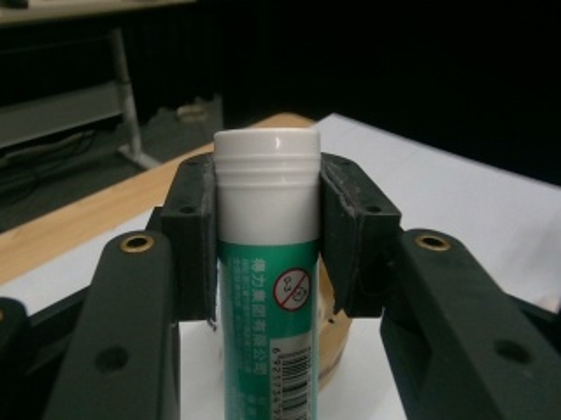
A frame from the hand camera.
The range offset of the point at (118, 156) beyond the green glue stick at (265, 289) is 177.8 cm.
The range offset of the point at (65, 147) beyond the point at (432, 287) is 184.5 cm.
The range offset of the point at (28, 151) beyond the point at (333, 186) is 175.5 cm.
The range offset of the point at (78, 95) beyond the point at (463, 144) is 77.1 cm.
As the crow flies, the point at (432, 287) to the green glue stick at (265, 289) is 4.1 cm.
